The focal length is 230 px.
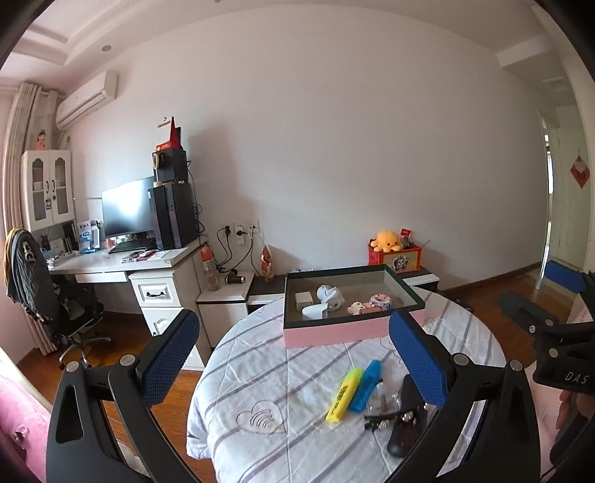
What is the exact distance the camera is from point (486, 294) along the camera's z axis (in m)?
1.510

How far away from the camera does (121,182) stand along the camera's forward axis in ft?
4.567

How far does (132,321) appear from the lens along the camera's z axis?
164.3cm

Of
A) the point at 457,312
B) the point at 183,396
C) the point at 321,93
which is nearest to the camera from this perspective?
the point at 457,312

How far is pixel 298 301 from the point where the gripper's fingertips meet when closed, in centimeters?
40.4

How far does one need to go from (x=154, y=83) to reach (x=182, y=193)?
1055 mm

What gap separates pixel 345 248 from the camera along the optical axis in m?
1.539

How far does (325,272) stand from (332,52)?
1598mm

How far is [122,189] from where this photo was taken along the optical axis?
125.4 cm

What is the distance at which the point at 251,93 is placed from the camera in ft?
4.212

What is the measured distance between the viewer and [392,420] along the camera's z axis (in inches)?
8.15

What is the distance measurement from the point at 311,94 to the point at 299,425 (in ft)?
5.376

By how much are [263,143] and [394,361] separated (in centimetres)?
139.4

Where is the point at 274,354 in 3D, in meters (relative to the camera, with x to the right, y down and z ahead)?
(-0.032, 0.198, 0.380)

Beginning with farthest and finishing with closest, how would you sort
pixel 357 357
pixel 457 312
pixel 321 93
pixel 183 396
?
pixel 321 93, pixel 183 396, pixel 457 312, pixel 357 357

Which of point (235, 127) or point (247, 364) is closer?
point (247, 364)

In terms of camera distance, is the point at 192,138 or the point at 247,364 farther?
the point at 192,138

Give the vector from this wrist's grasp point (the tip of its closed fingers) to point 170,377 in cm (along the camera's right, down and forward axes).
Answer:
(-5.0, 2.0, -5.8)

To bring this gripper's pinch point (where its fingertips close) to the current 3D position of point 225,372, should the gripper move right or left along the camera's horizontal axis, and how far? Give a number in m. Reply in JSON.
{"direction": "left", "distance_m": 0.112}

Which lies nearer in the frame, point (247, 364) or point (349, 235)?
point (247, 364)

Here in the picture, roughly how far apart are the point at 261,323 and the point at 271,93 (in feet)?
4.708

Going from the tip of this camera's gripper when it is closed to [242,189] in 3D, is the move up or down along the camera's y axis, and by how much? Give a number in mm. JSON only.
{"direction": "up", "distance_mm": 395}

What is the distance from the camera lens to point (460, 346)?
30.4cm

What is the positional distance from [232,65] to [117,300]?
2.214 metres

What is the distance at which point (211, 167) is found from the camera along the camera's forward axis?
1.394 m

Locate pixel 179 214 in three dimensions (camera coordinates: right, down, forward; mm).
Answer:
(-633, -170, 1176)

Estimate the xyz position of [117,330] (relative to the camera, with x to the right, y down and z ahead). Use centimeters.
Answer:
(-155.4, 76.0, 149.7)
